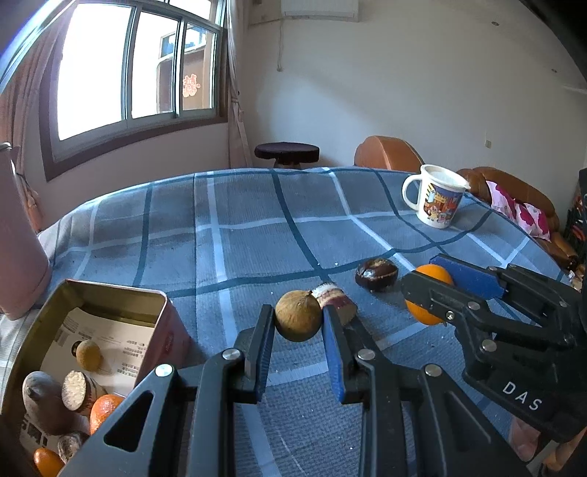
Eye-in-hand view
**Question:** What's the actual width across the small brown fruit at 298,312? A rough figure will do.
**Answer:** about 23 millimeters

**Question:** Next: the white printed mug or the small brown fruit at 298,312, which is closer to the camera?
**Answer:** the small brown fruit

